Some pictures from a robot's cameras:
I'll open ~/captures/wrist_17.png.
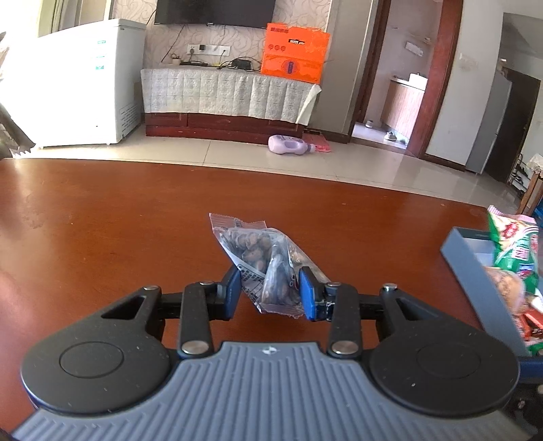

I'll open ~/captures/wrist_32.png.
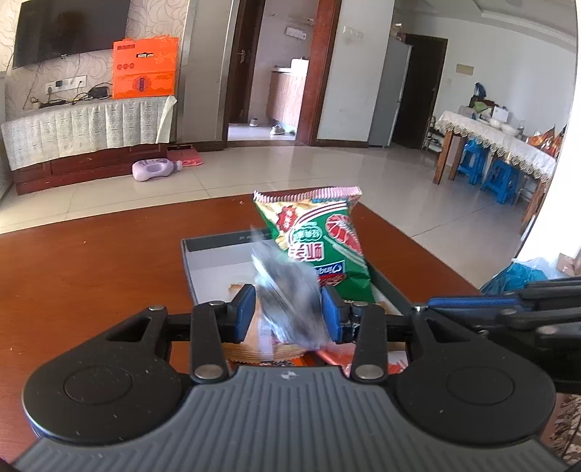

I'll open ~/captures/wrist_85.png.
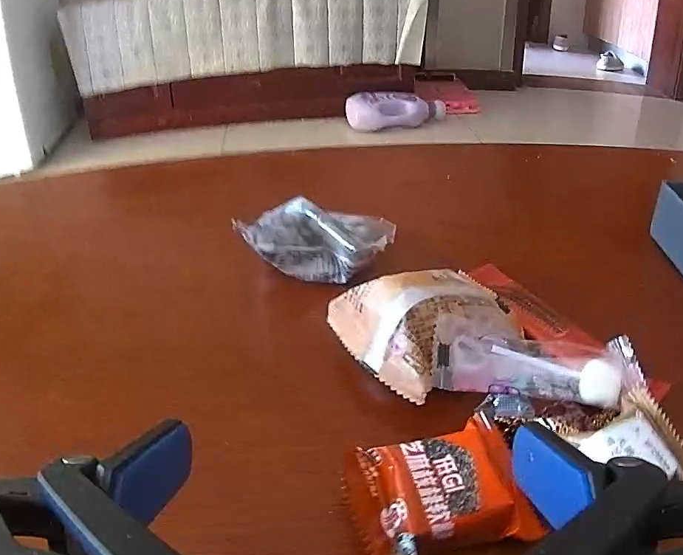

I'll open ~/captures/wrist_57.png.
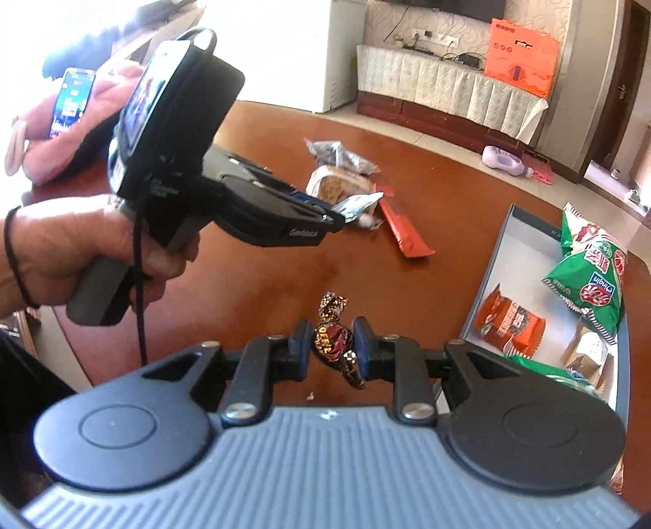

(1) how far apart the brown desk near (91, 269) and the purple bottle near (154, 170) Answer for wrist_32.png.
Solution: 144.7cm.
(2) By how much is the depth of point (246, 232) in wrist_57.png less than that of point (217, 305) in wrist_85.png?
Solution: 15.7cm.
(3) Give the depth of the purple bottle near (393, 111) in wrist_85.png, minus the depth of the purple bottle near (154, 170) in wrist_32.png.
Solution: 24.7cm.
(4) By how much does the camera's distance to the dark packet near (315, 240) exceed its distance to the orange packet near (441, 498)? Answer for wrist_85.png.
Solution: 13.5cm.
